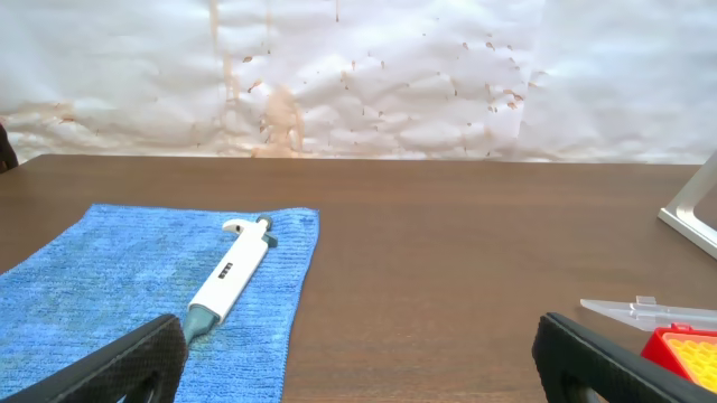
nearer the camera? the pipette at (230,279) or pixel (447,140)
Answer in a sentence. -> Between pixel (447,140) and the pipette at (230,279), the nearer to the camera turns out to be the pipette at (230,279).
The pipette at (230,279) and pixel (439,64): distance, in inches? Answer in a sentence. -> A string stretched from the pipette at (230,279) to pixel (439,64) would measure 17.3 inches.
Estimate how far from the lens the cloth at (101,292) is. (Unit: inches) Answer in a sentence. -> The z-distance from the camera to the cloth at (101,292) is 13.3 inches.
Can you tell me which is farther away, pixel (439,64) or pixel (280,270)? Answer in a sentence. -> Between pixel (439,64) and pixel (280,270), the more distant from the lens is pixel (439,64).
